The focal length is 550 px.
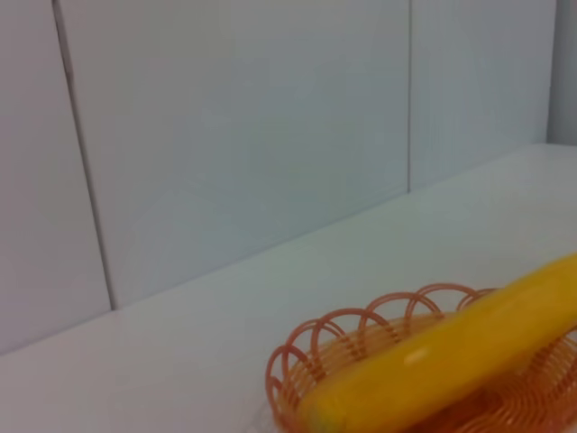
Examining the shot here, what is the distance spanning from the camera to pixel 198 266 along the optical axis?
48.0 cm

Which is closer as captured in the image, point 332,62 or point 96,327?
point 96,327

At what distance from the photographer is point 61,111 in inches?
14.70

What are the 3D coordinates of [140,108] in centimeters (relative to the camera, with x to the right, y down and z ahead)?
(-10.6, -8.2, 41.0)

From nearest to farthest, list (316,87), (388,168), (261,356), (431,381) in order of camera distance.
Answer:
(431,381) → (261,356) → (316,87) → (388,168)

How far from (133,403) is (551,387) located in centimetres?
22.9

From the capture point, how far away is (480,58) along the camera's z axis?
2.332 feet

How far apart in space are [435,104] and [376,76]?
0.121 meters

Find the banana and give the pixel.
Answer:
(416, 358)

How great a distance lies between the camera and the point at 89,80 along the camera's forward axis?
38.2cm

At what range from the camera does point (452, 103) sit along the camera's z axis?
0.691 meters

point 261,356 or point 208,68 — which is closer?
point 261,356

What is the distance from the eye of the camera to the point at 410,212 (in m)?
0.606

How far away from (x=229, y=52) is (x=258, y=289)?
19.6 centimetres

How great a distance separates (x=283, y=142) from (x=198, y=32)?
0.429 ft

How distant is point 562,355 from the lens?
29.2 centimetres

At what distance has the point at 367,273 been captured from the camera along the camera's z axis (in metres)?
0.467

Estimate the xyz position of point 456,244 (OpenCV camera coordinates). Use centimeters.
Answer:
(16.3, 2.3, 51.5)
